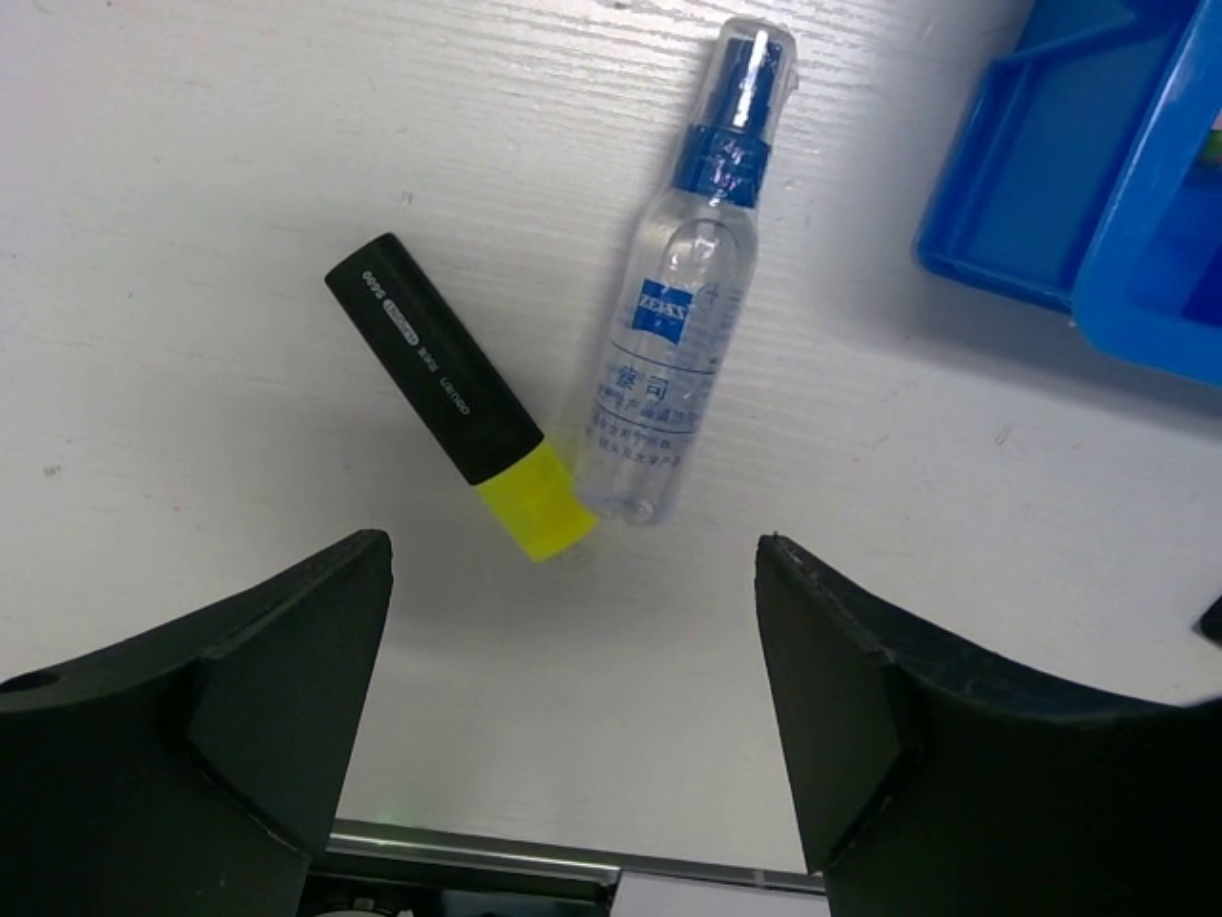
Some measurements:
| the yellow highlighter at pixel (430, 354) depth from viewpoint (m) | 0.211 |
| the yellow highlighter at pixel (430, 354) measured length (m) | 0.105 |
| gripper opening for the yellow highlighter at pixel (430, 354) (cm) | 2.6 |
